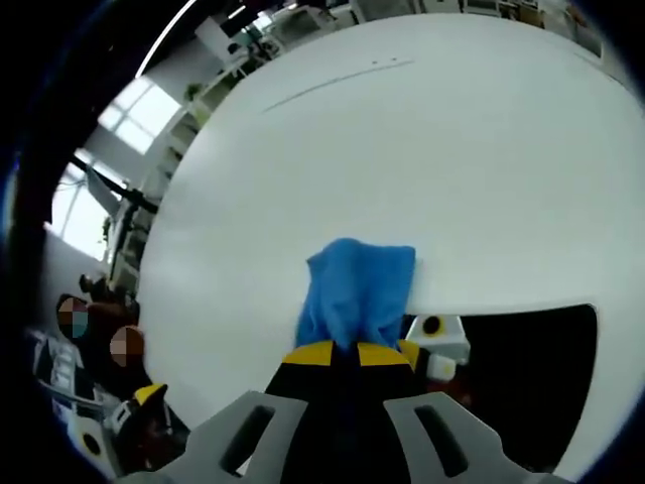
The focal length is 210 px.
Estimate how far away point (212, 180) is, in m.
0.336
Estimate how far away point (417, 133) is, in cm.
17.5
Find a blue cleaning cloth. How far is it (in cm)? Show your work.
Pixel: (361, 281)
Edges: (309, 290), (405, 303)
Size in the image = √((405 - 309)² + (303 - 290)²) = 97 px
True size ≈ 5.7 cm
Distance = focal length · true size / size in the image = 210 · 5.7 / 97 = 12.3 cm
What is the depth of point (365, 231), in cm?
16.3
